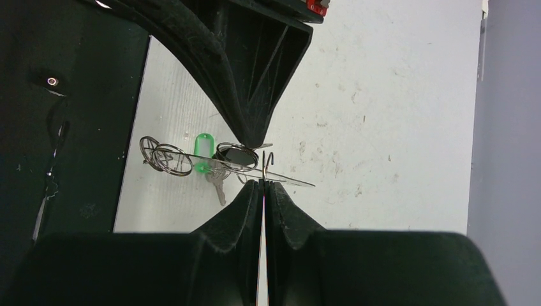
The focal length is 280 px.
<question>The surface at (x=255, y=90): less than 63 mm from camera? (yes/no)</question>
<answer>no</answer>
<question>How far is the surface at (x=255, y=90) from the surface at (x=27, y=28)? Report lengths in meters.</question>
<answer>0.257 m</answer>
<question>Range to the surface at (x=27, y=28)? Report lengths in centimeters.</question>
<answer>25.7 cm</answer>
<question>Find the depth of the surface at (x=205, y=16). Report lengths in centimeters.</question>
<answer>11.1 cm</answer>
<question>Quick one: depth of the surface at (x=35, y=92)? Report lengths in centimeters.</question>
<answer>25.9 cm</answer>
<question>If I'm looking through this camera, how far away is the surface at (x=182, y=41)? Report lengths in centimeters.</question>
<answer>12.2 cm</answer>
